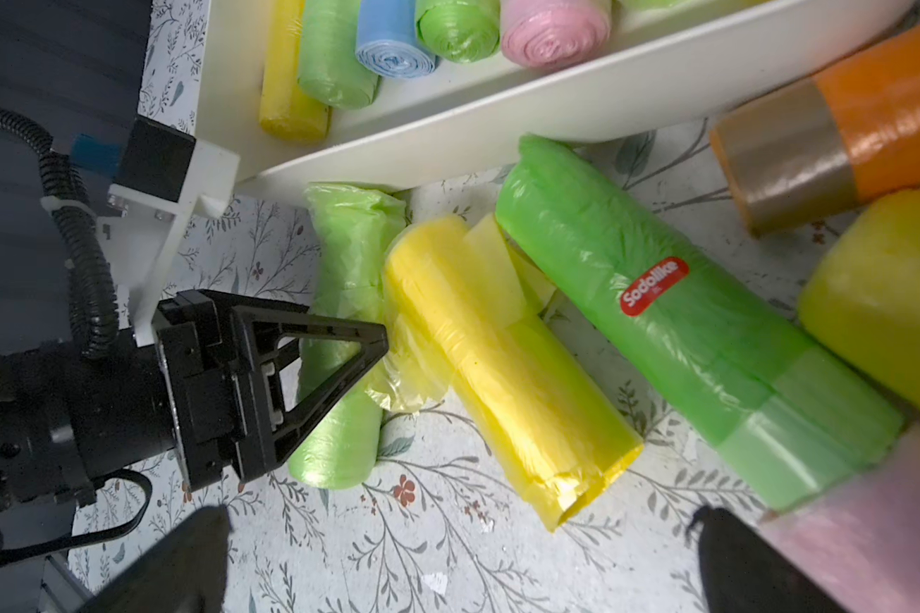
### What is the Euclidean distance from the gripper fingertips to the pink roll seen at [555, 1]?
Approx. 0.185 meters.

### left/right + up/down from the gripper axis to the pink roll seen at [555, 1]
Right by 0.035 meters and up by 0.091 meters.

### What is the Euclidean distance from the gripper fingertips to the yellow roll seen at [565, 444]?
Approx. 0.079 meters.

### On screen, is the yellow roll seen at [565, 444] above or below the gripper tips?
Above.

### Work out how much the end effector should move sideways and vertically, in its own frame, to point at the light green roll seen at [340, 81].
Left by 0.079 meters and up by 0.053 meters.

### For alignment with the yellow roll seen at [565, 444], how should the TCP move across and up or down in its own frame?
Right by 0.034 meters and down by 0.039 meters.

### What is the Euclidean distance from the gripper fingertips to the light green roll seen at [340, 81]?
Approx. 0.258 meters.

